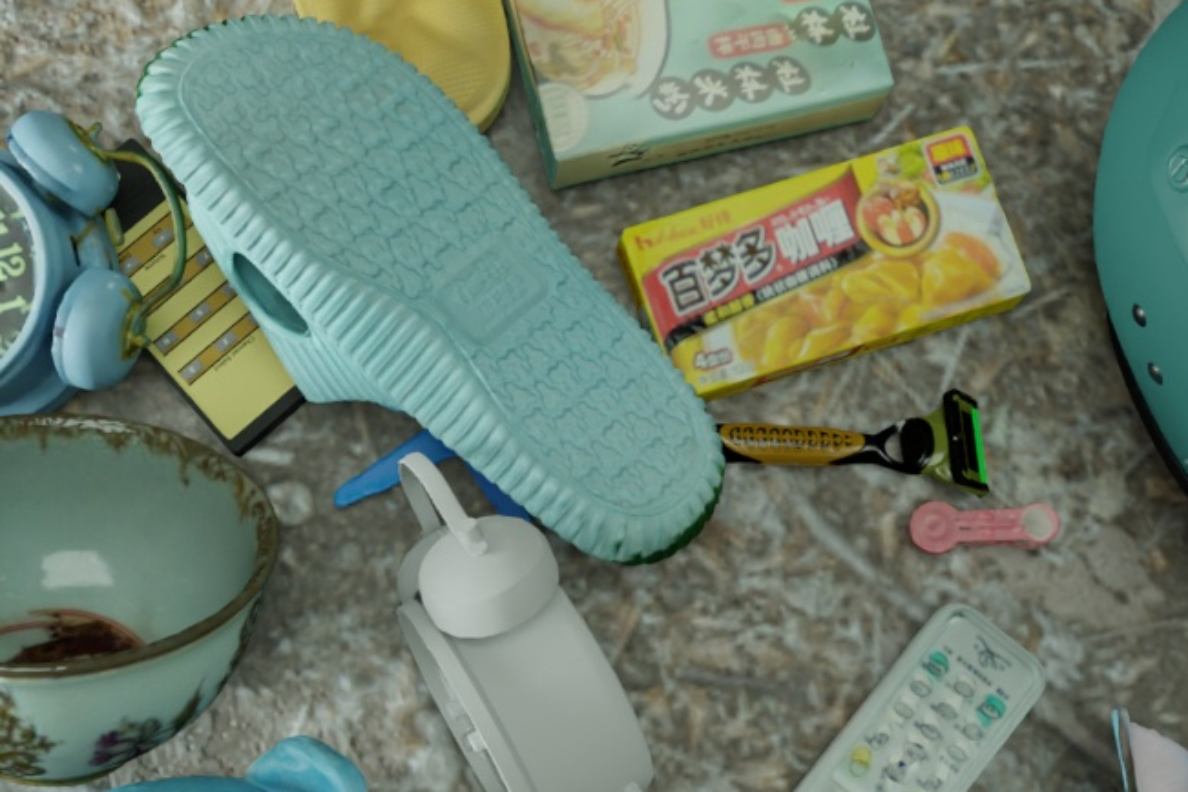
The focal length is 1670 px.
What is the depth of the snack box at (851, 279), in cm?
68.4
